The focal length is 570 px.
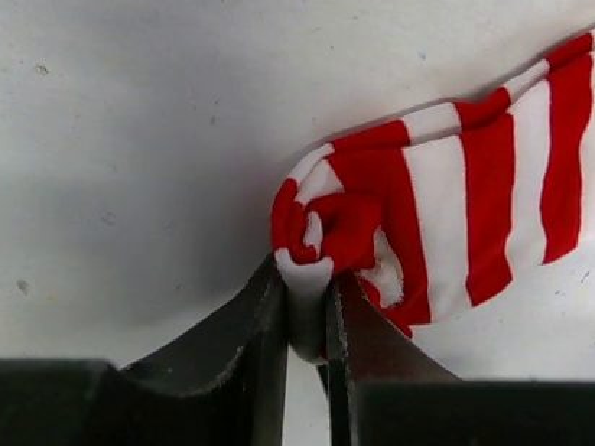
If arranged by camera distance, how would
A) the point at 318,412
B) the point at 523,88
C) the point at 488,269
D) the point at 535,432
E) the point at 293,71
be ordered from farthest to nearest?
1. the point at 318,412
2. the point at 488,269
3. the point at 523,88
4. the point at 293,71
5. the point at 535,432

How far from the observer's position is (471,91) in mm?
150

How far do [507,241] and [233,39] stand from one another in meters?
0.11

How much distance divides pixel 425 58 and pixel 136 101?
0.07 m

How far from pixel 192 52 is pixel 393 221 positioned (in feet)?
0.22

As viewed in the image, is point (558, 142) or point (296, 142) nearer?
point (296, 142)

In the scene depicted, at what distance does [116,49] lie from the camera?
106 mm

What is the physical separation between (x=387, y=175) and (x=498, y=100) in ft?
0.13

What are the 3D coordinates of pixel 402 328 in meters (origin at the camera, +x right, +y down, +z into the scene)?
(0.033, 0.033, 0.177)

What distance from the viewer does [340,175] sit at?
140mm

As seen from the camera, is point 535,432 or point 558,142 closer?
point 535,432

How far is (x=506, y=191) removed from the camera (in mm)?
159

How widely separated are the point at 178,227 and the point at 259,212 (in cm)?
2.1

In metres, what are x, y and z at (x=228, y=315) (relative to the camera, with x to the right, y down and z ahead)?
(-0.012, 0.016, 0.102)

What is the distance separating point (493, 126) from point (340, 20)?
2.05 inches

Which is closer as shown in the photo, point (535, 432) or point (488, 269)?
point (535, 432)

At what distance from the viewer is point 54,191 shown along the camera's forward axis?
0.12m

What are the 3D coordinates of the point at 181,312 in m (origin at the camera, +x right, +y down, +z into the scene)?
(-0.031, 0.024, 0.154)

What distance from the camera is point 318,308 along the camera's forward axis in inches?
5.44

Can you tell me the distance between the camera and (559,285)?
23.9 centimetres

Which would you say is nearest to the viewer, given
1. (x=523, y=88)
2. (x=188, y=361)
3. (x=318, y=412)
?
(x=188, y=361)

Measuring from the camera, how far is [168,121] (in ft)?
0.39

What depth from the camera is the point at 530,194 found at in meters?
0.17
